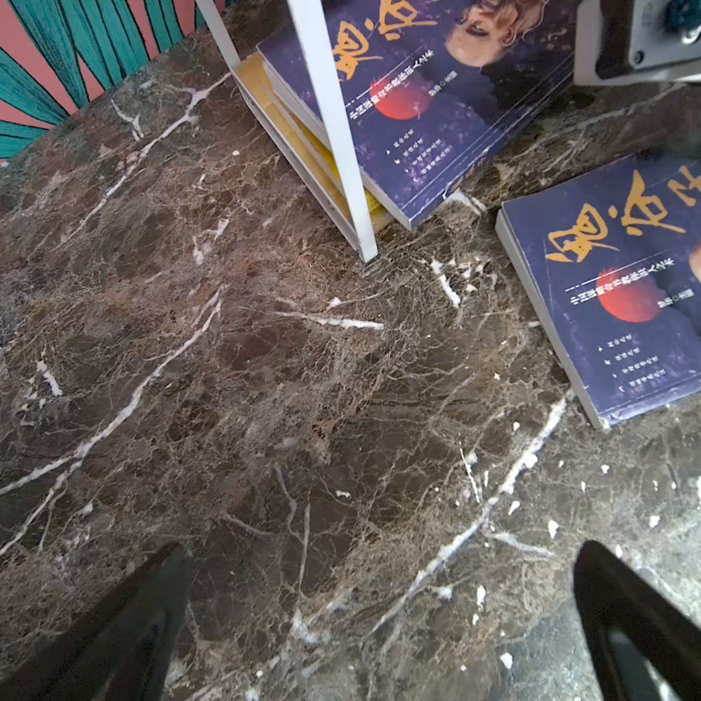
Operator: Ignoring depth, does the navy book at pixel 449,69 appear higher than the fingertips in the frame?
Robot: Yes.
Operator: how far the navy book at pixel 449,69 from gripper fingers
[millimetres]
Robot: I'd put it at 279 millimeters.
